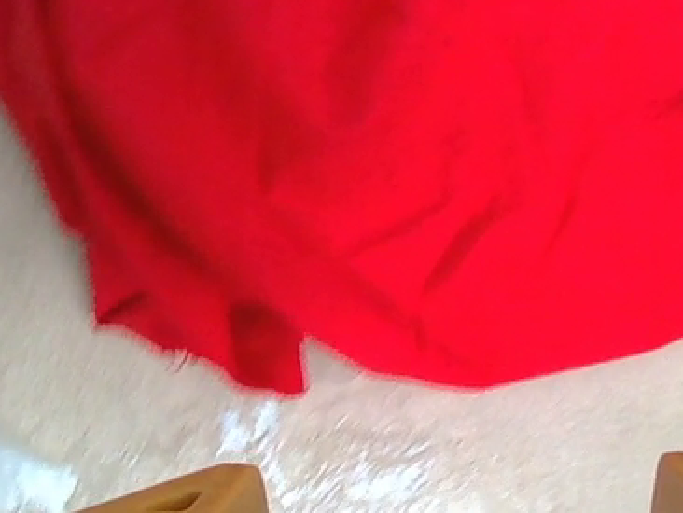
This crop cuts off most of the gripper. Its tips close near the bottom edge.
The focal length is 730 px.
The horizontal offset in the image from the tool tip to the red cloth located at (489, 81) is 0.010 metres right.
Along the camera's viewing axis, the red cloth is 0.208 metres out.
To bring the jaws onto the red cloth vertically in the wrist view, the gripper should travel 0.017 metres up.
